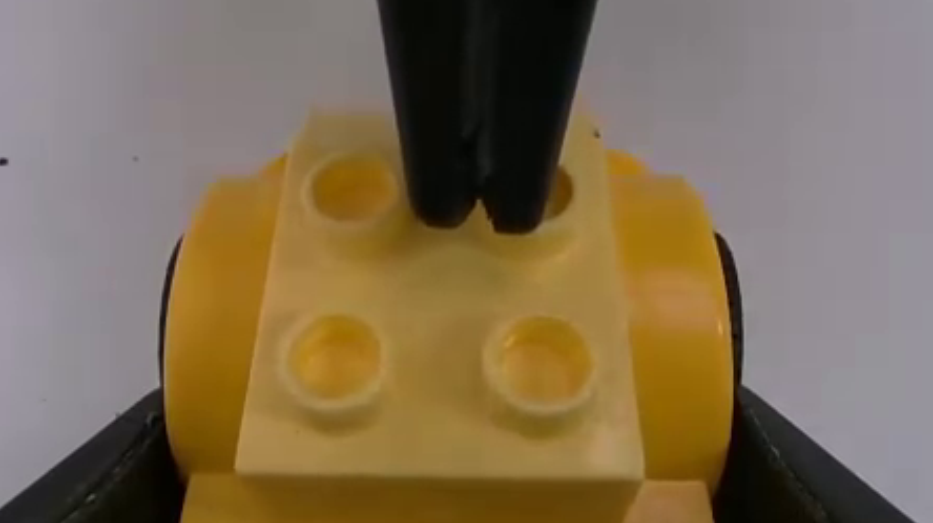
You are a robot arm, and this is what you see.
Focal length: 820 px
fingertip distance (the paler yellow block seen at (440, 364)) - 4 centimetres.
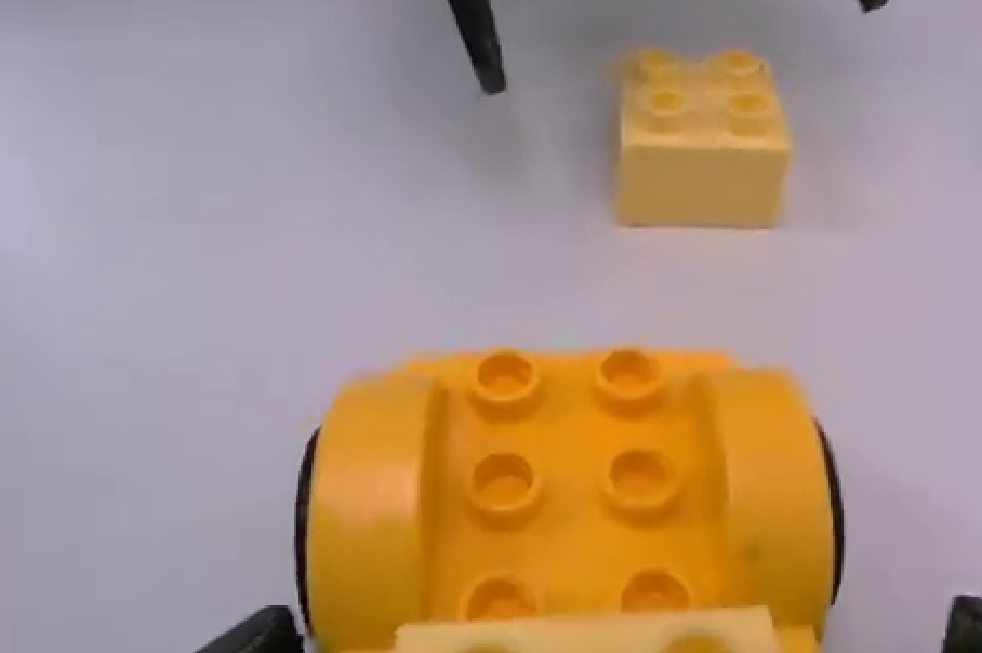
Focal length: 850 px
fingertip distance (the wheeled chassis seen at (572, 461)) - 2 centimetres.
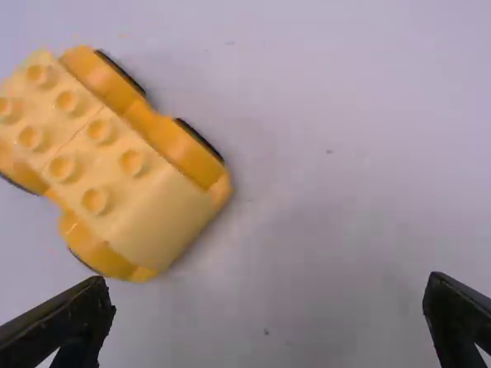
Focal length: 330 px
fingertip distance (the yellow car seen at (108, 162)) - 6 centimetres.
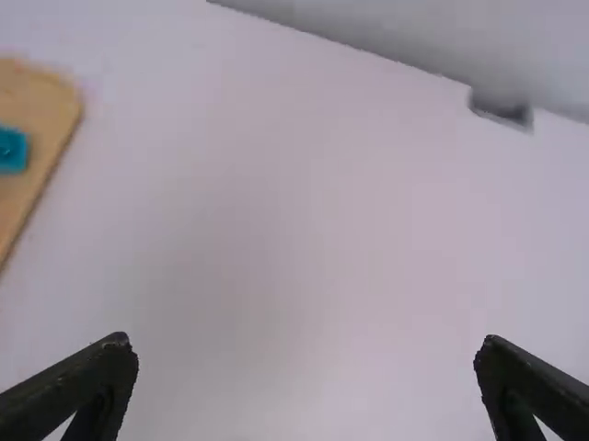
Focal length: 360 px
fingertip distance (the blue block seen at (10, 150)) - 30 centimetres.
